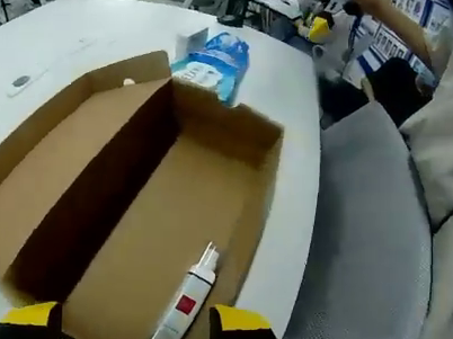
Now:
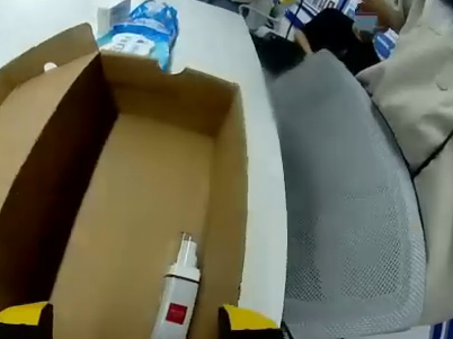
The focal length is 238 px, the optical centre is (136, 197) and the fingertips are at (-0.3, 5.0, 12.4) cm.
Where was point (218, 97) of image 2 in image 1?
[263, 135]
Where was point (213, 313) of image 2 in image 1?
[208, 311]
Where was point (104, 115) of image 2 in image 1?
[166, 132]
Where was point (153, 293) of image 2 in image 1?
[172, 286]
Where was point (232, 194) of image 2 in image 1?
[255, 219]
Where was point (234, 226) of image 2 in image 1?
[248, 247]
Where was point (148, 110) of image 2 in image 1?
[204, 136]
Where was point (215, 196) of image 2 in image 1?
[244, 217]
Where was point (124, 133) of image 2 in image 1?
[180, 152]
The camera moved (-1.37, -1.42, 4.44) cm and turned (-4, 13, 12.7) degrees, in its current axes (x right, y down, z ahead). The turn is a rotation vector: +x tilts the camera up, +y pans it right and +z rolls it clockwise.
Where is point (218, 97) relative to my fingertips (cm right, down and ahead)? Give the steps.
Match in image 1: (263, 135)
Lens distortion: too large to triangulate
Depth by eye ~ 22.9 cm
Right of the camera ~ 8.8 cm
Down from the camera ~ -10.8 cm
From the fingertips = (right, down, depth) - fingertips = (8.8, -10.8, 22.9) - (-0.3, 5.0, 12.4) = (9.1, -15.8, 10.5) cm
Between the fingers? no
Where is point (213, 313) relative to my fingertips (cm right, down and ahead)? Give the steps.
Match in image 1: (208, 311)
Lens distortion: too large to triangulate
Depth by eye ~ 14.3 cm
Right of the camera ~ 5.3 cm
Down from the camera ~ 8.0 cm
From the fingertips = (right, down, depth) - fingertips = (5.3, 8.0, 14.3) - (-0.3, 5.0, 12.4) = (5.6, 3.0, 1.9) cm
Between the fingers? no
